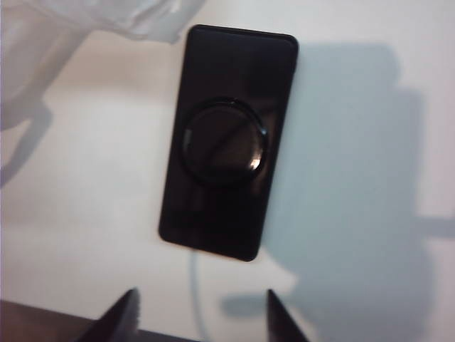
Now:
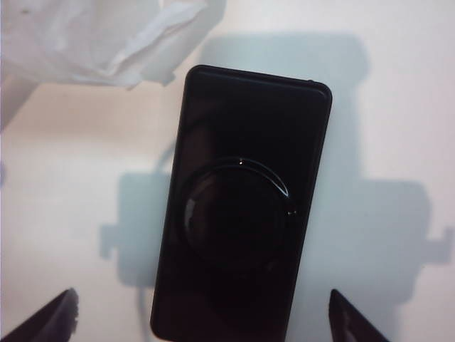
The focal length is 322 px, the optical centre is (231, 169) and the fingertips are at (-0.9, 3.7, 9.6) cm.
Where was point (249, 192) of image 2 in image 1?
[233, 122]
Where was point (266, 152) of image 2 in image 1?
[246, 91]
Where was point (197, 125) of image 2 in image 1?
[194, 71]
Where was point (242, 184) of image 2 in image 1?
[227, 116]
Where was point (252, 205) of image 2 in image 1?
[235, 133]
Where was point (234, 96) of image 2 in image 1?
[223, 47]
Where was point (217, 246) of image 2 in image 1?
[208, 166]
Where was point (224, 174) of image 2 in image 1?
[213, 109]
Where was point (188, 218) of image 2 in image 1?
[186, 144]
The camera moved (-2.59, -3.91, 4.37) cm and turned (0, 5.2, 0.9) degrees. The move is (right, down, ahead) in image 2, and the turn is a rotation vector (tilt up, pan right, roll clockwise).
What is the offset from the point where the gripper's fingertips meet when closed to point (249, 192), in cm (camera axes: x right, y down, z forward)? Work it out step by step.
In image 1: (233, 122)
Lens distortion: small
Corrected for the turn = (233, 122) rotated by (0, -5.2, -0.9) degrees = (203, 122)
Disparity in y = 122 − 192 = -70 px
Pixels from centre = 122 − 169 = -47 px
Depth = (focal length × move down − pixels from centre × move ahead) / disparity = (322 × (-3.91) − (-47) × 4.37) / (-70) = (-1259.02 − (-205.39)) / (-70) = -1053.63 / (-70) = 15.1 cm
Right of the camera = (x − centre x) × depth / focal length = (249 − 231) × 15.1 / 322 = 0.8 cm
Down from the camera = (y − centre y) × depth / focal length = (192 − 169) × 15.1 / 322 = 1.1 cm
Offset = (right, down, depth) − fingertips = (0.8, 1.1, 15.1) − (-0.9, 3.7, 9.6) = (1.7, -2.6, 5.5) cm
Would closing now pinch that exact spot? no
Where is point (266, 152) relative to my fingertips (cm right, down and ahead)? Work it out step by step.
In image 1: (246, 91)
Lens distortion: small
Corrected for the turn = (246, 91) rotated by (0, -5.2, -0.9) degrees = (216, 91)
Disparity in y = 91 − 152 = -61 px
Pixels from centre = 91 − 169 = -78 px
Depth = (focal length × move down − pixels from centre × move ahead) / disparity = (322 × (-3.91) − (-78) × 4.37) / (-61) = (-1259.02 − (-340.86)) / (-61) = -918.16 / (-61) = 15.1 cm
Right of the camera = (x − centre x) × depth / focal length = (266 − 231) × 15.1 / 322 = 1.6 cm
Down from the camera = (y − centre y) × depth / focal length = (152 − 169) × 15.1 / 322 = -0.8 cm
Offset = (right, down, depth) − fingertips = (1.6, -0.8, 15.1) − (-0.9, 3.7, 9.6) = (2.5, -4.5, 5.5) cm
Would closing now pinch that exact spot? no
